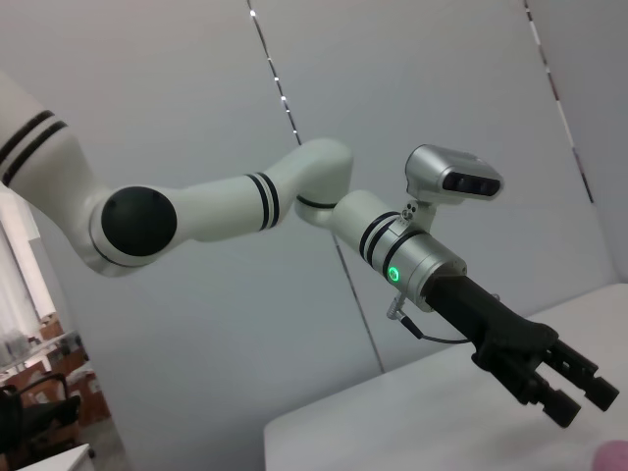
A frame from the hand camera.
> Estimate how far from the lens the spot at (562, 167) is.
Approximately 37 inches.
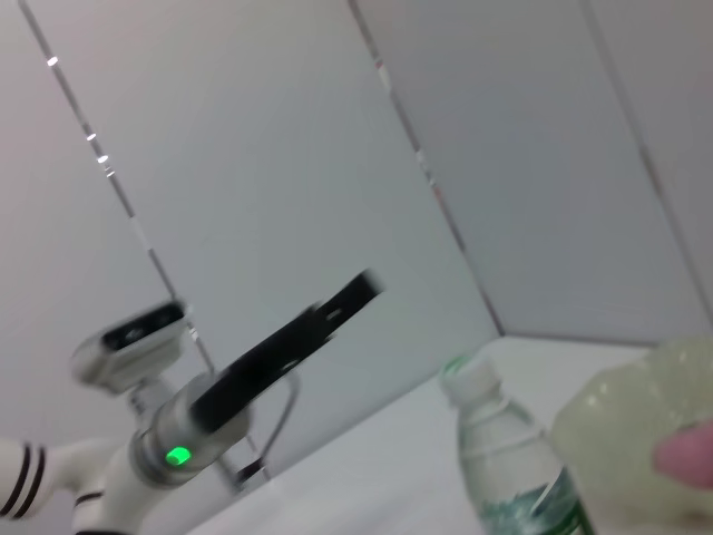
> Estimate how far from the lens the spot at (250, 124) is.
Approximately 36 inches.
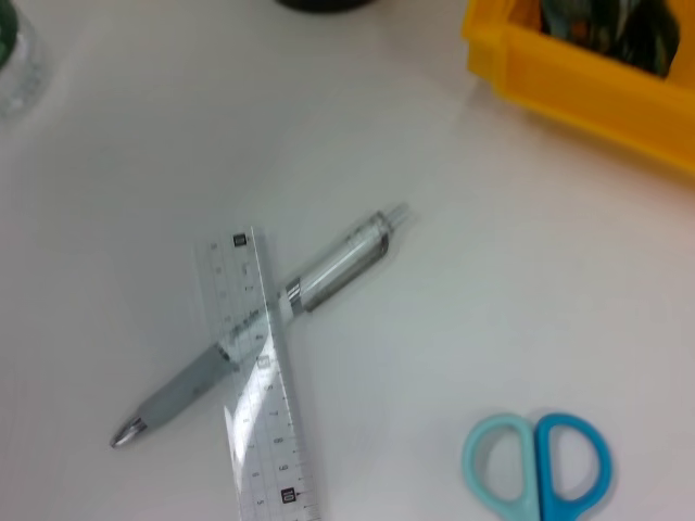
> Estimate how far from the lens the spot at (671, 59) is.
Approximately 10 inches.
